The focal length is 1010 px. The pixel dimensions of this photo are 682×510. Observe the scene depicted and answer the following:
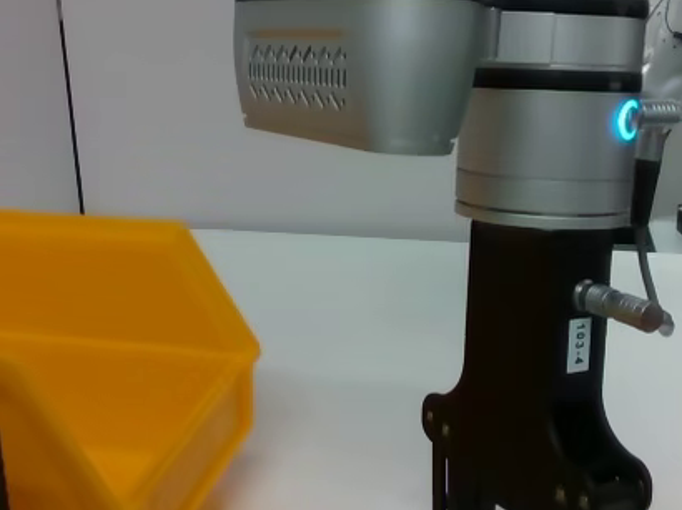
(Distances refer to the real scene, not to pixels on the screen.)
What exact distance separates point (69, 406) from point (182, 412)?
0.195ft

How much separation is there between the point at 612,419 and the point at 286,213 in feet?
1.183

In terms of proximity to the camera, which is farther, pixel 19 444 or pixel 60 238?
pixel 60 238

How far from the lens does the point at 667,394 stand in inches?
21.81

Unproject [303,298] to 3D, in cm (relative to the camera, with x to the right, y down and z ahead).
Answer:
(-2.5, 2.9, 68.9)

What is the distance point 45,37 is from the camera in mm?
782

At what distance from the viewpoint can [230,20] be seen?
771 millimetres

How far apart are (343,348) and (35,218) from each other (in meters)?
0.212

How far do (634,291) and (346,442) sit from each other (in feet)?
0.861

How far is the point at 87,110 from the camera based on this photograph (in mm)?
818

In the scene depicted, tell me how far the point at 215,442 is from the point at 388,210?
1.291ft

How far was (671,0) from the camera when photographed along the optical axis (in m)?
1.821

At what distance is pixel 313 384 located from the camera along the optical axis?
57.1cm

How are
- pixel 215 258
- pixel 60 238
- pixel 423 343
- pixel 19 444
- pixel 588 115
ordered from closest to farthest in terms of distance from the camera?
1. pixel 588 115
2. pixel 19 444
3. pixel 60 238
4. pixel 423 343
5. pixel 215 258

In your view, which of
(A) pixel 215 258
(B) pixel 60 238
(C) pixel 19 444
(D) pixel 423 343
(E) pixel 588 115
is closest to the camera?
(E) pixel 588 115

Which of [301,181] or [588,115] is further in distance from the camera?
[301,181]

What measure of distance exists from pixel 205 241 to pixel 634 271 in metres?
0.323

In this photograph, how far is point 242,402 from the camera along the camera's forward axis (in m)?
0.463

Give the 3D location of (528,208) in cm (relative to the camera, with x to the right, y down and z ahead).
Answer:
(5.1, -1.3, 27.5)

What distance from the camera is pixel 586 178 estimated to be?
0.273 metres

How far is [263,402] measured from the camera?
554 millimetres

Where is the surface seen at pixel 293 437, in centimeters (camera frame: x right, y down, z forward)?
(-2.4, 9.3, 52.0)

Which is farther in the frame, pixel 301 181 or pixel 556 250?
pixel 301 181
